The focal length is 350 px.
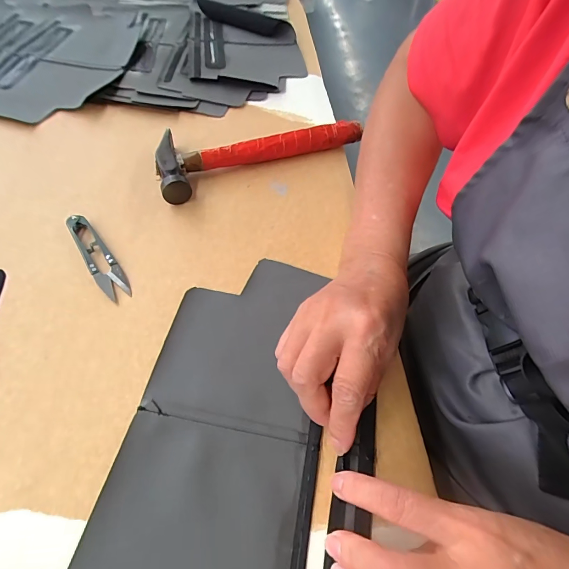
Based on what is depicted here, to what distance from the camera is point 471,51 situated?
0.250 metres

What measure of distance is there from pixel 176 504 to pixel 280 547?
0.226 feet

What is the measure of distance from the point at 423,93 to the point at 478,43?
0.180 ft

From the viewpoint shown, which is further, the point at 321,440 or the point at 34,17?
the point at 34,17

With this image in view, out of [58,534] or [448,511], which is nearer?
[448,511]

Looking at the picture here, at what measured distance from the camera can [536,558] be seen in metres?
0.166

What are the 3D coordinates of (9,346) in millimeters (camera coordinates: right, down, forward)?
(-207, 47, 266)

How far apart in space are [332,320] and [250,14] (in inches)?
24.79

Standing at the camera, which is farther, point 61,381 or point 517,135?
point 61,381

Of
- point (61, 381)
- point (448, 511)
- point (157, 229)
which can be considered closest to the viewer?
point (448, 511)

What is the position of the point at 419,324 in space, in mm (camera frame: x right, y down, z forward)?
(128, 38, 337)

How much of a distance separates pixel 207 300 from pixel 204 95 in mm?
316

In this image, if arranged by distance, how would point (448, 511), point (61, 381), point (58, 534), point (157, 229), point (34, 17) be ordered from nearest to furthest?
point (448, 511), point (58, 534), point (61, 381), point (157, 229), point (34, 17)

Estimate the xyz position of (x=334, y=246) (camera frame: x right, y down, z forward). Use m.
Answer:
(0.048, -0.037, 0.337)

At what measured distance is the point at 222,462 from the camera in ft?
0.774

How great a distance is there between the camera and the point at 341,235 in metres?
0.344

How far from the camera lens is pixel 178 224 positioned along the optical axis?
1.135 ft

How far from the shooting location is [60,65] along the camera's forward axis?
1.592 ft

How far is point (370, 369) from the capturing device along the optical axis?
0.215 m

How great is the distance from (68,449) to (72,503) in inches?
1.25

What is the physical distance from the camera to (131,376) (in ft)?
0.855

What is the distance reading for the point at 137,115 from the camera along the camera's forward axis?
441 mm

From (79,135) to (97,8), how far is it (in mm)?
336
